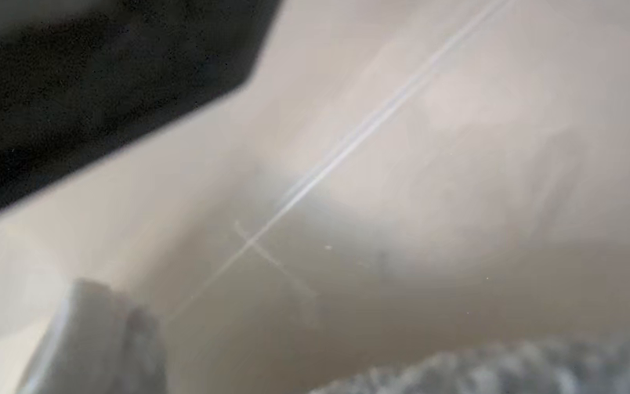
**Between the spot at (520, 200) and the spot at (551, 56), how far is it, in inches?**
1 in

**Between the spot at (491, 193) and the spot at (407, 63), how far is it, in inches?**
1 in

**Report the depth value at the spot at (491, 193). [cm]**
9 cm

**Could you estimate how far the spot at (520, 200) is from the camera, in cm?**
9 cm

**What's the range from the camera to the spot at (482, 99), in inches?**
4 in

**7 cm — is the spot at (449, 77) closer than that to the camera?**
no

